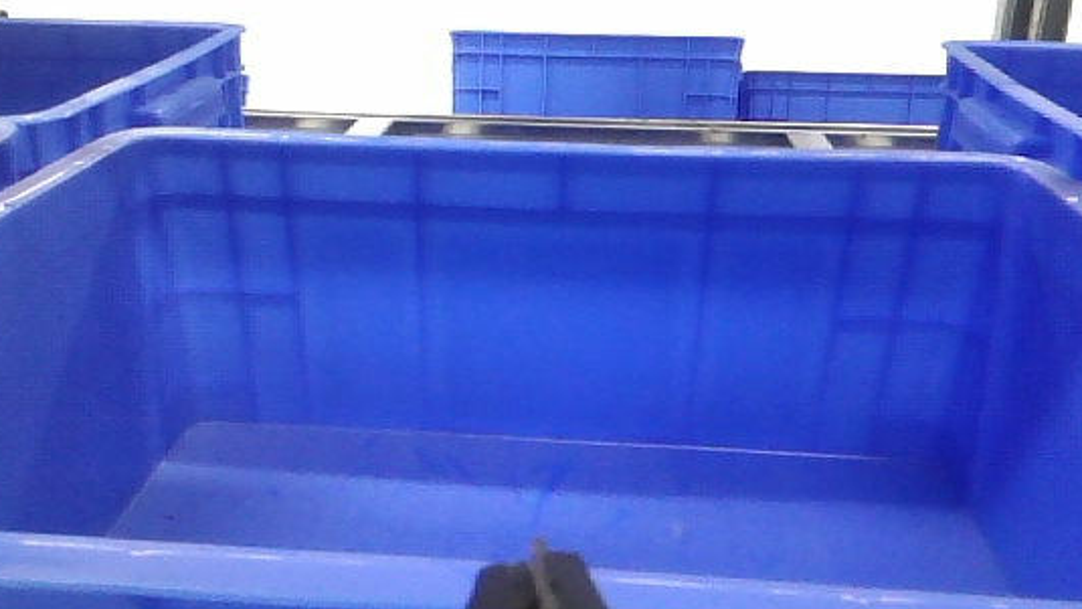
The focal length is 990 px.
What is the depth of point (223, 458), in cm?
51.2
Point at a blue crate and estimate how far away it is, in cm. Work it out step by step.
Position in the image: (567, 75)
Edges: (453, 72), (738, 79)
Span in pixels = √((738 - 453)² + (79 - 72)²) = 285 px
Physical span ≈ 42.1 cm
Distance = focal length · physical span / span in pixels = 990 · 42.1 / 285 = 146.2 cm
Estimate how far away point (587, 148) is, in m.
0.462
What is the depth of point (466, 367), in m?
0.514
